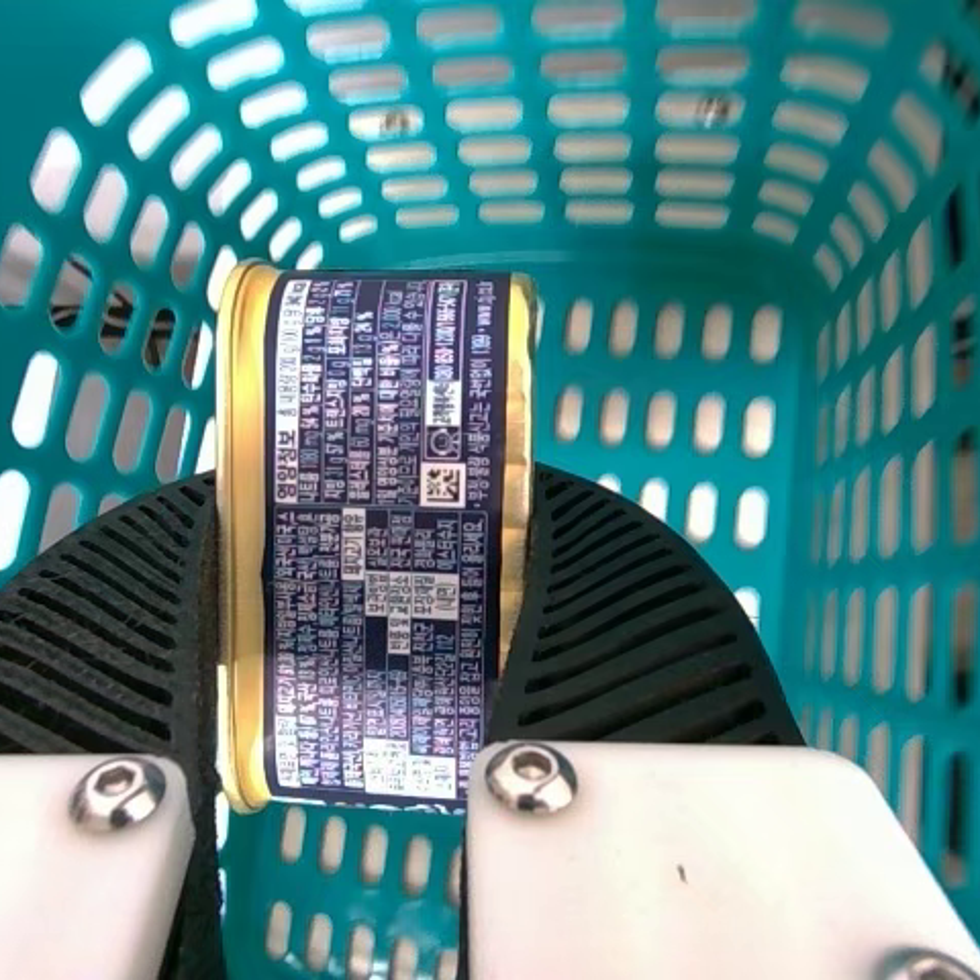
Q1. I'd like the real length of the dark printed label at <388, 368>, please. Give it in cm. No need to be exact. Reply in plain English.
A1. Lengthwise, the dark printed label at <388, 368> comes in at around 8 centimetres.

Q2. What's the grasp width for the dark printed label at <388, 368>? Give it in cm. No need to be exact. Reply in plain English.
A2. Side to side, the width of the dark printed label at <388, 368> is about 3 centimetres.

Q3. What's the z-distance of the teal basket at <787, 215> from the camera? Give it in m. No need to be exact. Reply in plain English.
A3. From the viewpoint of this photo, the teal basket at <787, 215> is 0.27 metres away.

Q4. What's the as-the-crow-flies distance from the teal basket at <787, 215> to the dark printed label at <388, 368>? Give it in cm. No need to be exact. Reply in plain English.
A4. The vector from the teal basket at <787, 215> to the dark printed label at <388, 368> has a length of 21 centimetres.

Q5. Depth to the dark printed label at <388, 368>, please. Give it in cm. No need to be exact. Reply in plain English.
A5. In camera coordinates, the dark printed label at <388, 368> has a depth of 12 centimetres.

